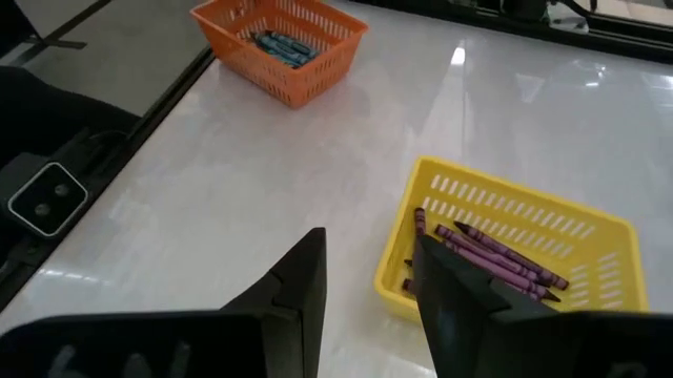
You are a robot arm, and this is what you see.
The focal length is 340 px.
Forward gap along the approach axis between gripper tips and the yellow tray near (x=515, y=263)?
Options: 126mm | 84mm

126mm

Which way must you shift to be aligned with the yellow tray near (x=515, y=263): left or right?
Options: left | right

right

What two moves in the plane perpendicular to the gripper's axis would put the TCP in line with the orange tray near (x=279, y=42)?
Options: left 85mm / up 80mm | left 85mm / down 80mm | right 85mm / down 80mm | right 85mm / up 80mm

left 85mm / up 80mm

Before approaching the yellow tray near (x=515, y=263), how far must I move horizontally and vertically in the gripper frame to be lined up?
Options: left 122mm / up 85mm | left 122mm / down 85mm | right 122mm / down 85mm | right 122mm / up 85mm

right 122mm / down 85mm

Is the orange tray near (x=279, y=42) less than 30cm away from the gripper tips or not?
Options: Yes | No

No

